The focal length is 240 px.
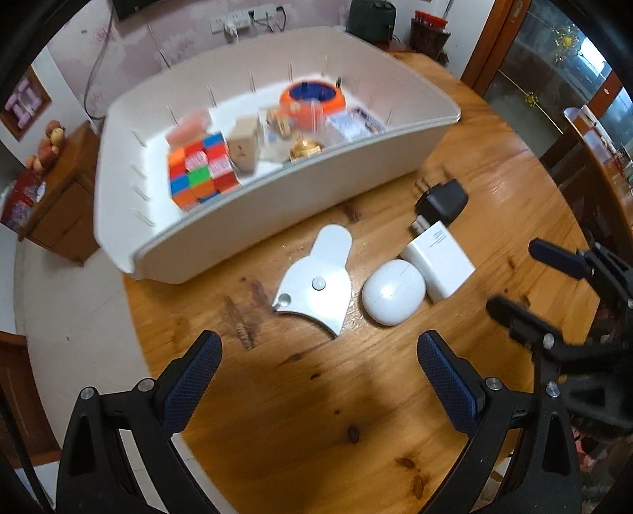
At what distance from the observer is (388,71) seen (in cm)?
19.9

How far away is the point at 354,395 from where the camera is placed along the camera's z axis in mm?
168

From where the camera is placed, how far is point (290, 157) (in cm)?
18.5

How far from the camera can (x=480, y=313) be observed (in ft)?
0.629

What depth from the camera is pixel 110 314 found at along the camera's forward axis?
0.768m

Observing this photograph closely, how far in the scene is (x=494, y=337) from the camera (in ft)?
0.605

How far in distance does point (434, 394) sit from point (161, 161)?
374mm

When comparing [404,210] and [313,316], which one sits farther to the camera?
[404,210]

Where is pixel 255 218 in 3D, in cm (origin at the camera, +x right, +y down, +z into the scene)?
(-4.1, -3.0, 15.8)

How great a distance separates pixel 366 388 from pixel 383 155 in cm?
17.9

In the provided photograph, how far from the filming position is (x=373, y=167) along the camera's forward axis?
176mm

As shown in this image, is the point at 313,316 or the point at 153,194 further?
the point at 153,194

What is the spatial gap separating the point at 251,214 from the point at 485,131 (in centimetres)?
38.6

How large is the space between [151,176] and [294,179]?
20.3cm

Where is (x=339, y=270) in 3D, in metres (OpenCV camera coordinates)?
(0.016, 0.004, 0.179)

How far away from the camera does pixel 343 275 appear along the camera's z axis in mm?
178

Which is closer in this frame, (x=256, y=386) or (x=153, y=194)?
(x=256, y=386)

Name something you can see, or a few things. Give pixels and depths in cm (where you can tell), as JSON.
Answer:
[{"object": "wooden table", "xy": [317, 395], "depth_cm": 16.7}, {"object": "small cardboard box", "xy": [245, 144], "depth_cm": 18.7}, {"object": "black adapter", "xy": [441, 202], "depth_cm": 19.8}, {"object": "flat white paddle-shaped gadget", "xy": [317, 281], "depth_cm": 17.5}, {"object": "colourful cube", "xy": [200, 172], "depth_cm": 16.0}, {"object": "orange tape reel", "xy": [313, 99]}]
